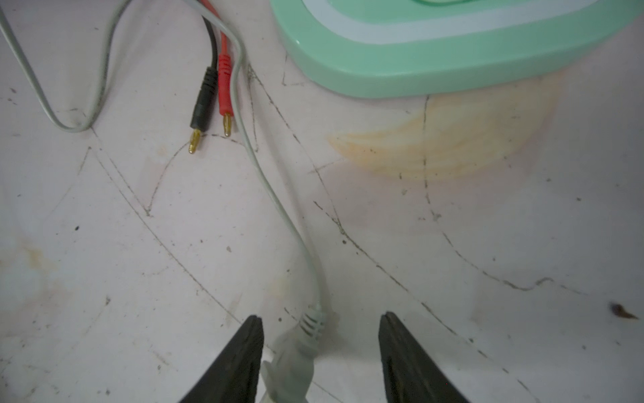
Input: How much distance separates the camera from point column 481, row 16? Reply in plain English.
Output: The z-distance from the camera to point column 481, row 16 is 10.3 centimeters.
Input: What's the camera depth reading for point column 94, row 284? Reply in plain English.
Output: In this image, the depth of point column 94, row 284 is roughly 12.9 centimeters.
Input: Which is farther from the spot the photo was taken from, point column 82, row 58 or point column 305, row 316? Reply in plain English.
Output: Between point column 82, row 58 and point column 305, row 316, the one lying at greater depth is point column 82, row 58.
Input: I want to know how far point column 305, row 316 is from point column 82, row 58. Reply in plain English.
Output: The estimated distance from point column 82, row 58 to point column 305, row 316 is 20.4 centimeters.
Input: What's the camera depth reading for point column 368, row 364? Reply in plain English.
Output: From where the picture was taken, point column 368, row 364 is about 11.3 centimeters away.
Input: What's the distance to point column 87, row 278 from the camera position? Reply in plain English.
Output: The z-distance from the camera to point column 87, row 278 is 13.0 centimeters.
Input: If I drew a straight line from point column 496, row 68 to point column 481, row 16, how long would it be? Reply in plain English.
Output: The distance from point column 496, row 68 to point column 481, row 16 is 2.3 centimeters.
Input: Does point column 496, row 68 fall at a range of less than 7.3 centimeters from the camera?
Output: Nope.
